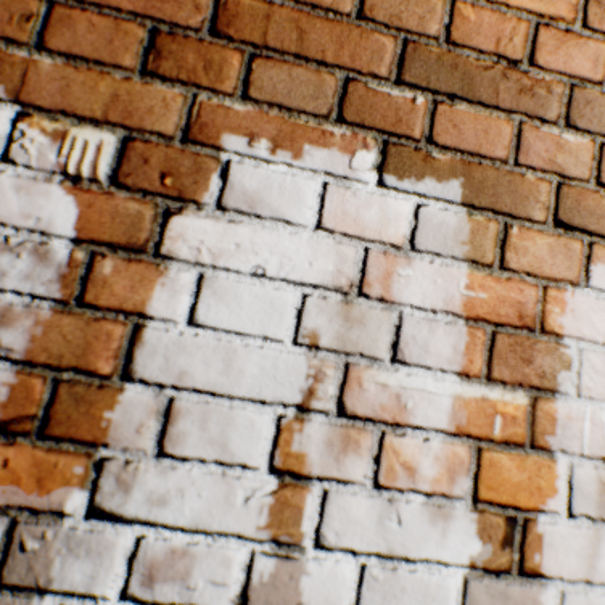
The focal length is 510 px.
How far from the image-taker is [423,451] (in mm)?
771

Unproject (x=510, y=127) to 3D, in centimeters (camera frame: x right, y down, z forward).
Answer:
(37, -30, 85)

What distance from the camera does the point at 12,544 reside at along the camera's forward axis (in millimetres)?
729

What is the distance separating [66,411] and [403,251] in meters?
0.54

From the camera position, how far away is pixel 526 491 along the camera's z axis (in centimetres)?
77

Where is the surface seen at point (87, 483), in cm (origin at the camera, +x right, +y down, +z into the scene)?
(-28, 24, 75)

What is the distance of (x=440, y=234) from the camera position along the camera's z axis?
32.5 inches

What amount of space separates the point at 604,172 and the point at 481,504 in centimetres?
60

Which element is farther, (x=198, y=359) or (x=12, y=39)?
(x=12, y=39)

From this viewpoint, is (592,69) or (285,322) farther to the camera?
(592,69)

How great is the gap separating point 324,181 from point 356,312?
22 centimetres

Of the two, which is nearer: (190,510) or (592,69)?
(190,510)

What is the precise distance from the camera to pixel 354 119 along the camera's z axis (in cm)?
84

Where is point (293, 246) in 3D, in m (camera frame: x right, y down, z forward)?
(-0.01, -0.09, 0.81)

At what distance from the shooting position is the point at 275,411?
0.77 metres

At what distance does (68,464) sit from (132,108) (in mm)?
528

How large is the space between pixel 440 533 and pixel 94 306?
605mm

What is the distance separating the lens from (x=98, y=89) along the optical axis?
83cm

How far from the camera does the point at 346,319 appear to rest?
799 millimetres

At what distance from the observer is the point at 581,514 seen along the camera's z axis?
0.77m

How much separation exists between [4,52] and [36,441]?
0.58m
